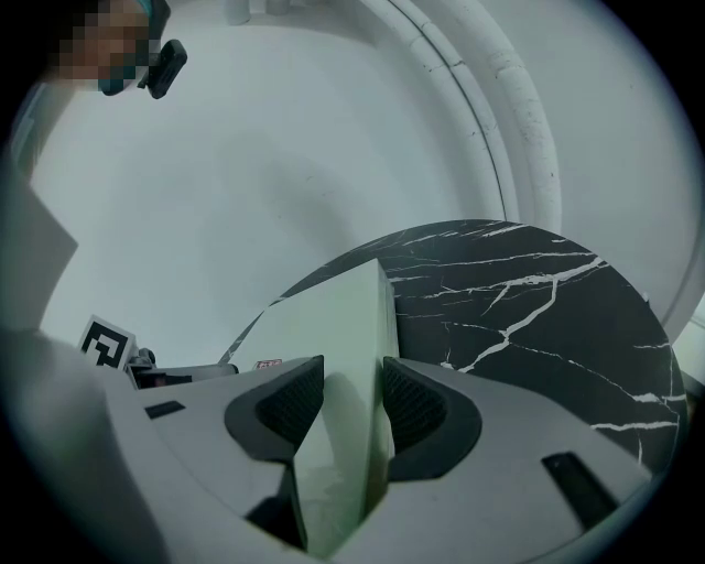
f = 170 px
- sensor-to-spot at pixel 229,402 distance: 4.8 centimeters.
- nearer the camera, the spot at pixel 465,329 or the spot at pixel 258,272: The spot at pixel 465,329.
- greater camera distance (the spot at pixel 201,306, the spot at pixel 499,281): The spot at pixel 201,306.
- range to the spot at pixel 215,346: 53.4 centimeters.
- sensor-to-spot at pixel 241,213 distance: 46.2 centimeters.
- est. distance the spot at pixel 258,272 to the spot at pixel 215,346: 37.4 centimeters.
- measured distance the spot at pixel 229,402 to the spot at pixel 201,306: 67.7 centimeters.
